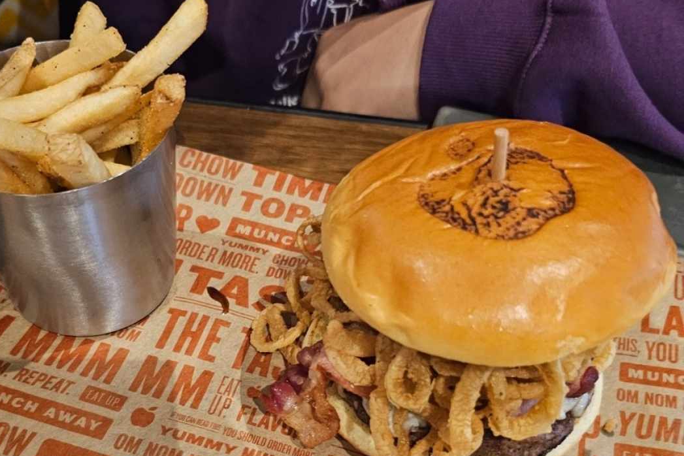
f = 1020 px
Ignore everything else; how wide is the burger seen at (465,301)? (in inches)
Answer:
4.4 inches
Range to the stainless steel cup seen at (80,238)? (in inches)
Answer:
14.2 inches
